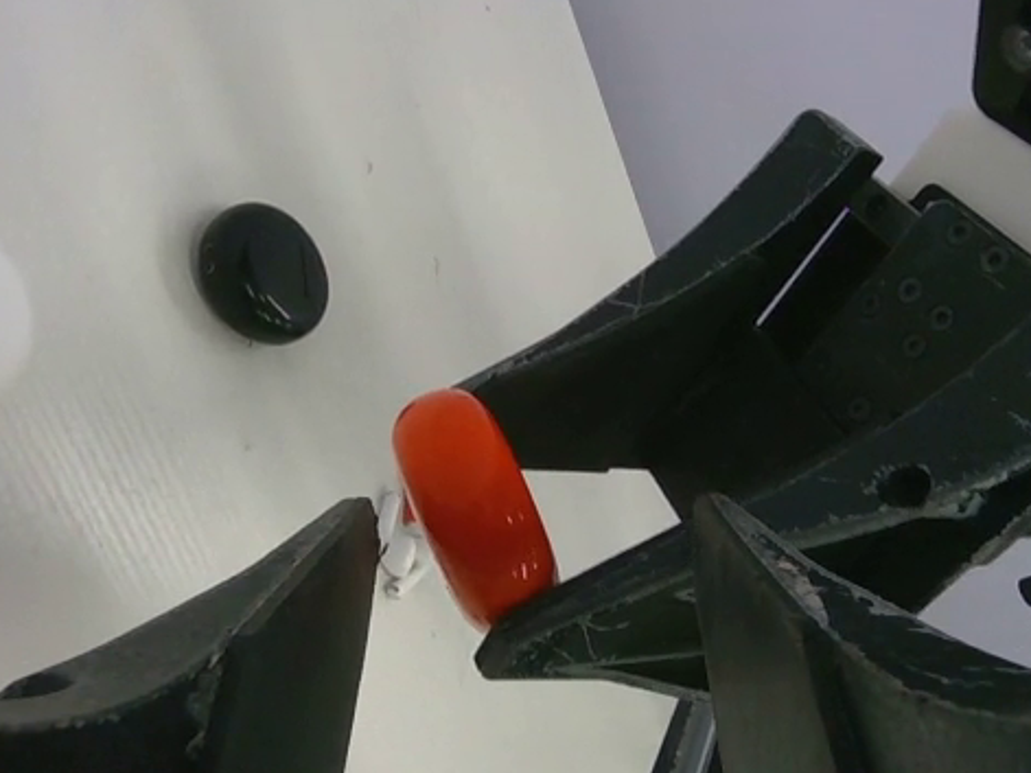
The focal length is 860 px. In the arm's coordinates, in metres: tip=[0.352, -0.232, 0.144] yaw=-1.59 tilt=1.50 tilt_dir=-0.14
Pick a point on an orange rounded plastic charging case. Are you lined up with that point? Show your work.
Orange rounded plastic charging case: pixel (465, 482)
Where the gripper would land if it went straight down: (519, 512)
Gap right in the image: about -0.009 m
Gap up in the image: about 0.003 m
Image right, in the arm's axes = (cos(yaw), sin(yaw)) = (cos(-1.59), sin(-1.59)) = (-0.019, -1.000)
Image up, in the arm's axes = (-sin(yaw), cos(yaw)) = (1.000, -0.019)
Move = gap right * image right + gap up * image up = -0.009 * (-0.019, -1.000) + 0.003 * (1.000, -0.019) = (0.003, 0.009) m
New position = tip + move = (0.352, -0.232) + (0.003, 0.009) = (0.355, -0.223) m
Length of the move = sqrt(0.003^2 + 0.009^2) = 0.009 m
Lined up (within 0.02 m)? 0.009 < 0.02, so yes
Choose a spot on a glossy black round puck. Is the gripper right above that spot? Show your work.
Glossy black round puck: pixel (263, 285)
Where the gripper would land if it went straight down: (519, 512)
Gap right in the image: about 0.023 m, ignoring height (the point only appears left of the landing spot because of the viewpoint)
Gap up in the image: about 0.116 m
Image right, in the arm's axes = (cos(yaw), sin(yaw)) = (cos(-1.59), sin(-1.59)) = (-0.019, -1.000)
Image up, in the arm's axes = (-sin(yaw), cos(yaw)) = (1.000, -0.019)
Move = gap right * image right + gap up * image up = 0.023 * (-0.019, -1.000) + 0.116 * (1.000, -0.019) = (0.116, -0.025) m
New position = tip + move = (0.352, -0.232) + (0.116, -0.025) = (0.468, -0.257) m
Length of the move = sqrt(0.116^2 + (-0.025)^2) = 0.119 m
Lined up (within 0.02 m)? 0.119 >= 0.02, so no
